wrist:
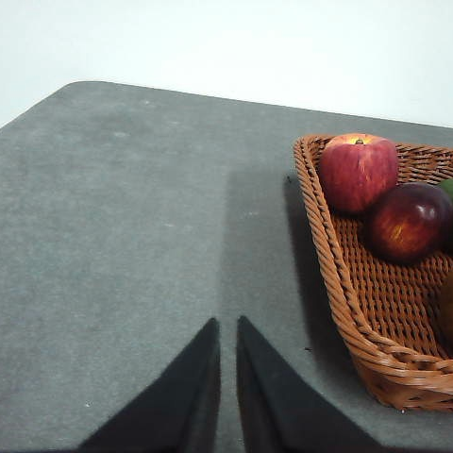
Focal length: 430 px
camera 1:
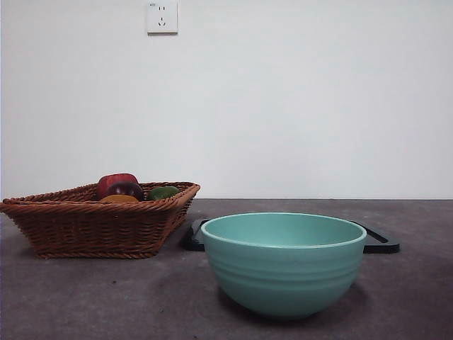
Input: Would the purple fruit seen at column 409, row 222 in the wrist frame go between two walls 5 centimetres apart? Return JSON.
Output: {"estimate": false}
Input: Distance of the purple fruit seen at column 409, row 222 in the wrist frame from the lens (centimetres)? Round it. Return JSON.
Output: {"estimate_cm": 32}
